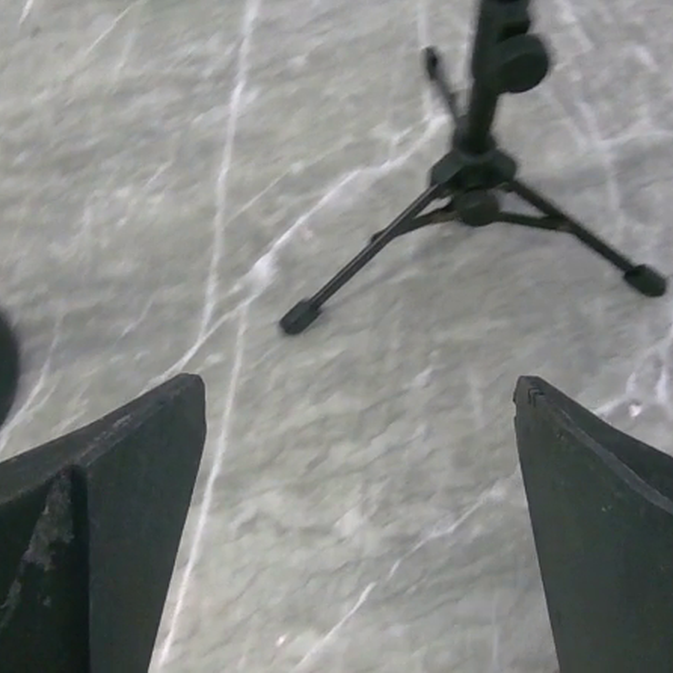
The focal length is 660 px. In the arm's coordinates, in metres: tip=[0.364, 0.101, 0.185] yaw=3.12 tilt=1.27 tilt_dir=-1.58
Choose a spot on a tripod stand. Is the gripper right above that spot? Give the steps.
Tripod stand: at (474, 171)
Going straight down, the gripper lands at: (379, 492)
Error right in the picture ≈ 0.045 m
Error up in the picture ≈ 0.135 m
Picture right, in the arm's axes = (cos(yaw), sin(yaw)) = (cos(3.12), sin(3.12)) = (-1.000, 0.022)
Picture up, in the arm's axes = (-sin(yaw), cos(yaw)) = (-0.022, -1.000)
Move = error right · picture right + error up · picture up = 0.045 · (-1.000, 0.022) + 0.135 · (-0.022, -1.000) = (-0.048, -0.134) m
Goal = tip + move = (0.364, 0.101) + (-0.048, -0.134) = (0.316, -0.033) m
Distance to move = √((-0.048)² + (-0.134)²) = 0.142 m
Lined up (within 0.02 m)? 0.142 ≥ 0.02, so no
